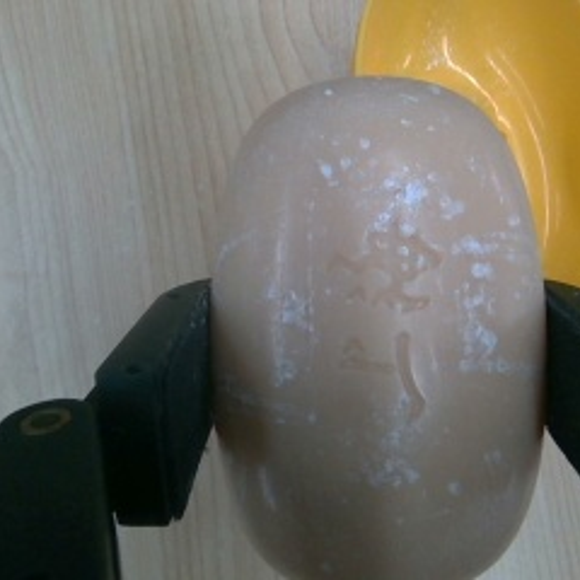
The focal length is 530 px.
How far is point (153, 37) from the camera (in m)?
0.20
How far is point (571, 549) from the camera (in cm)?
18.8
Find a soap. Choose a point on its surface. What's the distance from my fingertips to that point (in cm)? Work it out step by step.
Where the fingertips would meet: pixel (374, 320), depth ~ 11.2 cm
Soap: pixel (378, 332), depth ~ 7.6 cm
Ahead = object depth - fingertip depth = 7.6 - 11.2 = -3.6 cm
Right of the fingertips ~ -0.2 cm
Down from the fingertips ~ 0.0 cm
Total distance = sqrt(ahead**2 + right**2 + down**2) = sqrt((-3.6)**2 + (-0.2)**2 + 0.0**2) = 3.6 cm
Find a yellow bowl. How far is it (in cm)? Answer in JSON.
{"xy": [515, 54], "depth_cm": 18.4}
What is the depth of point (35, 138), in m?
0.19
